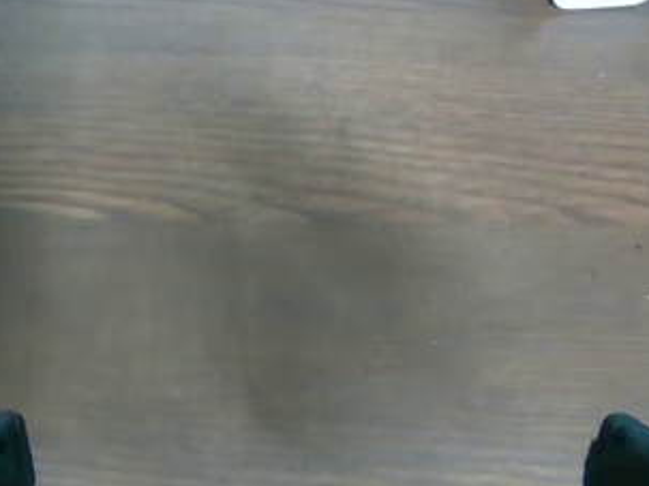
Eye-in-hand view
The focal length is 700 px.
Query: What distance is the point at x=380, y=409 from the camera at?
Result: 0.411 m
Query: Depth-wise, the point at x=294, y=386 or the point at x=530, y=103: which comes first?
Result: the point at x=294, y=386
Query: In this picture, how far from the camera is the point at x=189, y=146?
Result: 0.485 m
